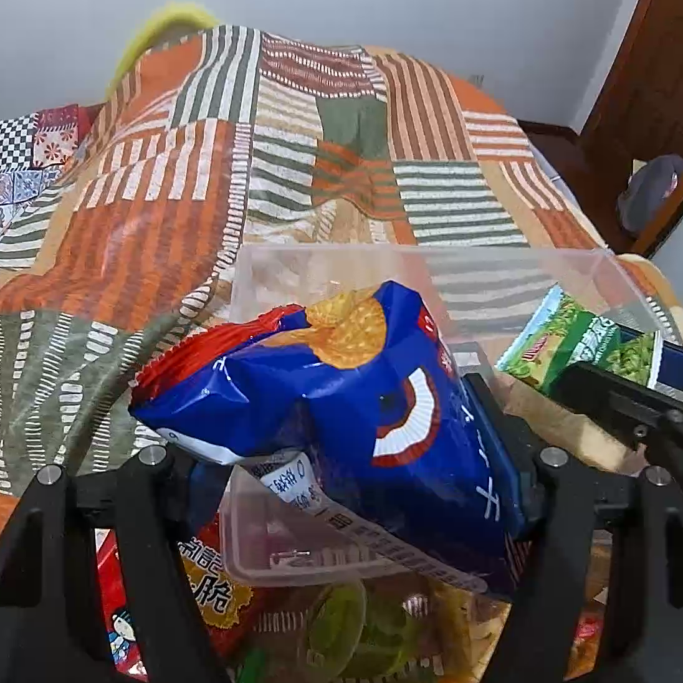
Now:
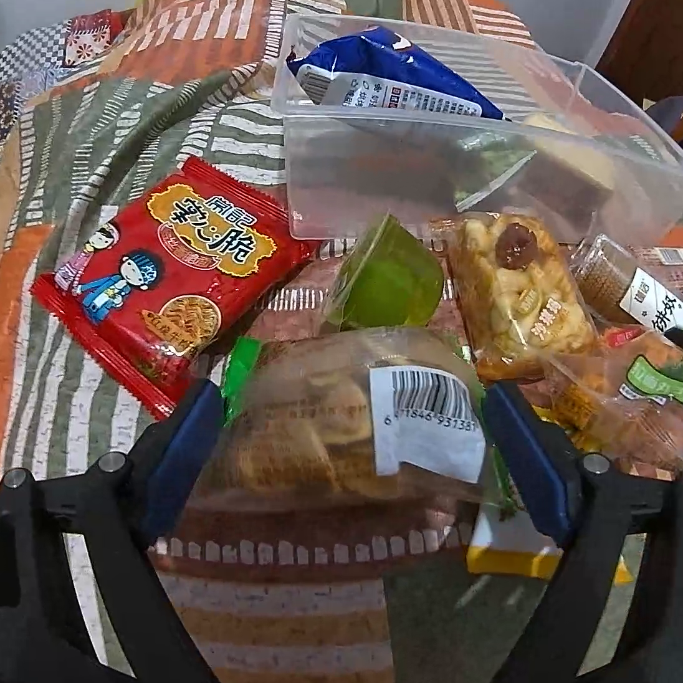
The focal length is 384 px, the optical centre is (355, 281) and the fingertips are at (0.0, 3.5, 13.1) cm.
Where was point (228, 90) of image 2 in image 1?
[179, 328]
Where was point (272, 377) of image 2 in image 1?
out of view
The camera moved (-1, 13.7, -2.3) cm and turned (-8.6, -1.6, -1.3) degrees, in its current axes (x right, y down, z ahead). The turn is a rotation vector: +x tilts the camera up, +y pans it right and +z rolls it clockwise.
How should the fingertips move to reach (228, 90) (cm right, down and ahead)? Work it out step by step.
Match in image 1: (179, 328)
Lens distortion: too large to triangulate
Depth: about 24.8 cm
Right of the camera: about -9.4 cm
Down from the camera: about -14.2 cm
Offset = (right, down, depth) - fingertips = (-9.4, -14.2, 24.8) - (0.0, 3.5, 13.1) = (-9.4, -17.7, 11.7) cm
Would closing now pinch that exact spot? no
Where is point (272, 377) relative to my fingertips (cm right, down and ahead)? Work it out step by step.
Match in image 1: out of view, so can't triangulate
Depth: about 11.1 cm
Right of the camera: about -2.5 cm
Down from the camera: about 2.9 cm
Offset = (right, down, depth) - fingertips = (-2.5, 2.9, 11.1) - (0.0, 3.5, 13.1) = (-2.5, -0.6, -2.0) cm
Would closing now pinch that exact spot? maybe
